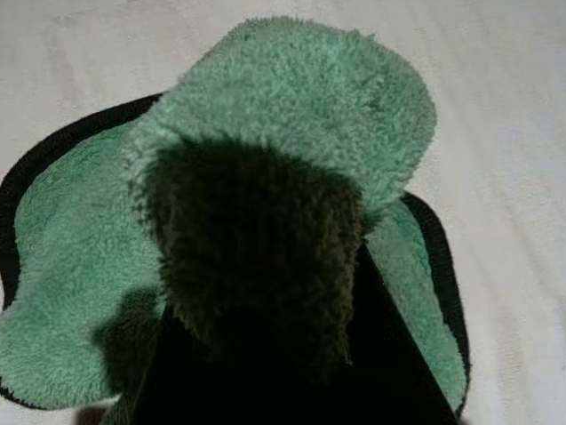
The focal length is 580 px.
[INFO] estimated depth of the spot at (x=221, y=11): 0.22 m
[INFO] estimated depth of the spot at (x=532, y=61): 0.22 m
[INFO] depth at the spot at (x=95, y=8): 0.21 m
